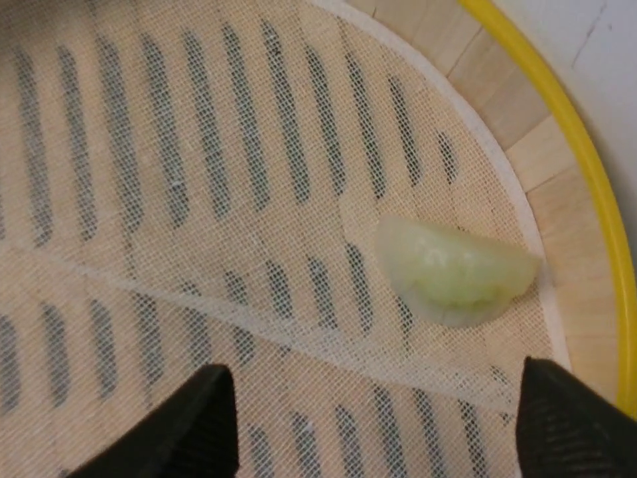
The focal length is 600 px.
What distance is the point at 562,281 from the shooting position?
0.674 ft

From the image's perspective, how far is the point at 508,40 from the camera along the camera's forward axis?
19.5 centimetres

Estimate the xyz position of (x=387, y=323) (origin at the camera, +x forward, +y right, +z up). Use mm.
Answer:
(200, 23, -28)

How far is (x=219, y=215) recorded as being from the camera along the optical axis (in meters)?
0.201

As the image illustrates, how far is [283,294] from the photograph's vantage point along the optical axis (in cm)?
19.8

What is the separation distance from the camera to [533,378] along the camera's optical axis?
4.17 inches

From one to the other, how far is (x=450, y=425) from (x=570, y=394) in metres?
0.107

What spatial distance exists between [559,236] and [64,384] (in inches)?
6.58

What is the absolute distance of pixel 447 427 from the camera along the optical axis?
0.195 meters

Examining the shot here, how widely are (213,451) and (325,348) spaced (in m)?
0.097

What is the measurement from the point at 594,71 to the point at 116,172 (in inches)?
6.08

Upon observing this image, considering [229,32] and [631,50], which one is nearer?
[631,50]

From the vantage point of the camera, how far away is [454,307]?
0.203 meters

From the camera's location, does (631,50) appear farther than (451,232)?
No

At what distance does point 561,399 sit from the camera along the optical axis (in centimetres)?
9.4

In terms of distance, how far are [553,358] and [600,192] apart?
5.8cm

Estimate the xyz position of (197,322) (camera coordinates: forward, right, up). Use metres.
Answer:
(0.193, -0.038, -0.027)

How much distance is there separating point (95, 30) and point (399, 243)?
0.123 m

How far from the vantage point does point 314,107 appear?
0.213m

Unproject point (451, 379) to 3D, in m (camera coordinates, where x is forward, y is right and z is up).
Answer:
(0.198, 0.044, -0.047)
